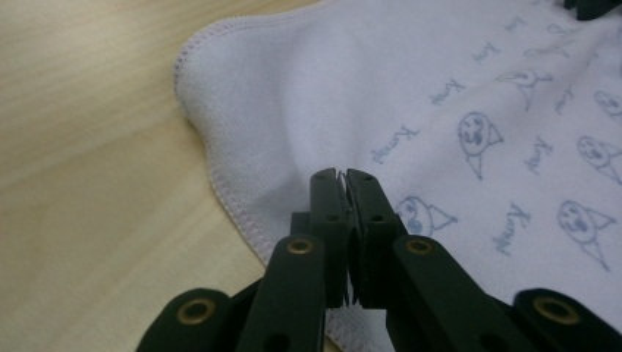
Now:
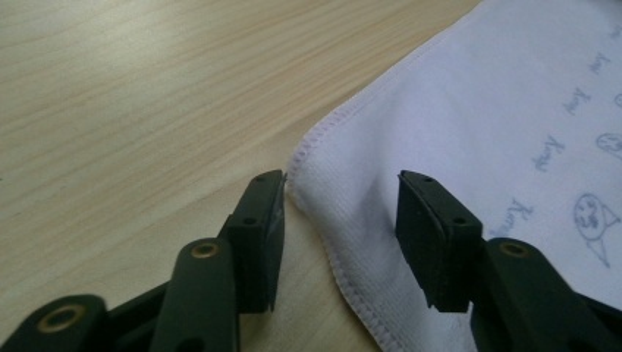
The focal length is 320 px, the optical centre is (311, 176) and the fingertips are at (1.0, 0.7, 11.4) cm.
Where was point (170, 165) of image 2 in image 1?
[69, 115]
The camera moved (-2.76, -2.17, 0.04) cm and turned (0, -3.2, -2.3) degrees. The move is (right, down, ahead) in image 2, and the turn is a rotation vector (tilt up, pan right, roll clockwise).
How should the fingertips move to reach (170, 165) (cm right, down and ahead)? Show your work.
Match in image 1: (69, 115)
Lens distortion: small
Without the rotation = (69, 115) rotated by (0, 3.2, 2.3) degrees = (98, 108)
Shift in x = 98 - 170 = -72 px
Pixels from centre = 98 - 311 = -213 px
Depth = (focal length · move right - pixels from centre · move ahead) / shift = (320 · (-2.76) - (-213) · 0.04) / (-72) = (-883.2 - (-8.52)) / (-72) = -874.68 / (-72) = 12.1 cm
Right of the camera = (x - centre x) · depth / focal length = (170 - 311) · 12.1 / 320 = -5.3 cm
Down from the camera = (y - centre y) · depth / focal length = (165 - 176) · 12.1 / 320 = -0.4 cm
Offset = (right, down, depth) - fingertips = (-5.3, -0.4, 12.1) - (1.0, 0.7, 11.4) = (-6.3, -1.1, 0.7) cm
Between the fingers? no
